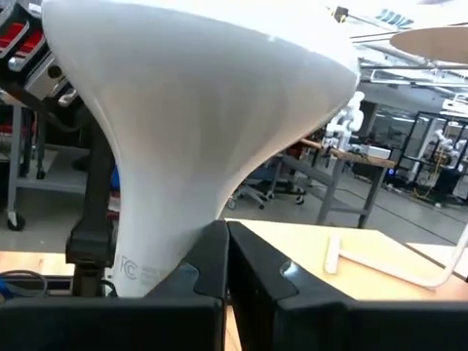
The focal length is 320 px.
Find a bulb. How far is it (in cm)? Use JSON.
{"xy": [209, 78], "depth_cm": 7.7}
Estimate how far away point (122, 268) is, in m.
0.113
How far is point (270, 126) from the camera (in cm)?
9.0
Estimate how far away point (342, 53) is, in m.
0.080
